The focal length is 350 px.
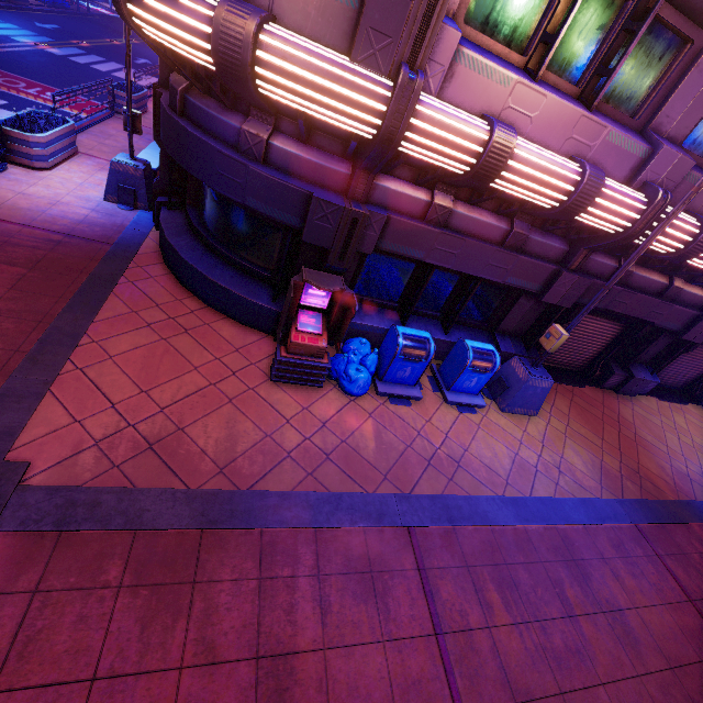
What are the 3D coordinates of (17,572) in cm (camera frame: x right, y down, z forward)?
(-323, 214, 339)

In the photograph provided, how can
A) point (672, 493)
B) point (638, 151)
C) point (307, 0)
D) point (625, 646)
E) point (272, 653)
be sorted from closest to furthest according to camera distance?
point (272, 653), point (307, 0), point (625, 646), point (638, 151), point (672, 493)

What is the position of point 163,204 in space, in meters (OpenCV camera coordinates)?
(-4.54, -3.53, 8.47)

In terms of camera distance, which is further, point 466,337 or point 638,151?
point 466,337

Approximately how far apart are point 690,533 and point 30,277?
44.7 feet

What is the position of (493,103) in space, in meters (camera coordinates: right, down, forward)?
(2.12, -3.69, 5.24)

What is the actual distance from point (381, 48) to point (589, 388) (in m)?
10.3

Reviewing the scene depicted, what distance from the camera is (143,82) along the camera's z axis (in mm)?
20875

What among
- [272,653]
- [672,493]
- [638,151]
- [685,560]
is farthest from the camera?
[672,493]

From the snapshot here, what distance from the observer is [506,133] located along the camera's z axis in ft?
16.5

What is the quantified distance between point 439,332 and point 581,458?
4155 millimetres

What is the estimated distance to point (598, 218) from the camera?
623 cm

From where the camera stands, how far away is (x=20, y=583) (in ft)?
11.0

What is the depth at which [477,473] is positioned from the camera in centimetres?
638

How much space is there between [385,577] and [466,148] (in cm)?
599

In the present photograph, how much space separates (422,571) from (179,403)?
4.23 m

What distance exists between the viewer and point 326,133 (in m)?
5.59

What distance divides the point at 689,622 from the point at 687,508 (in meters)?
3.06

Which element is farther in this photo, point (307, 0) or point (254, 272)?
point (254, 272)

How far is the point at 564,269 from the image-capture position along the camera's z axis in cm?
747

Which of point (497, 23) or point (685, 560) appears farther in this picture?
point (685, 560)

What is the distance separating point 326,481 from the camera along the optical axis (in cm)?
524

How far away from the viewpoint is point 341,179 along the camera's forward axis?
19.3ft
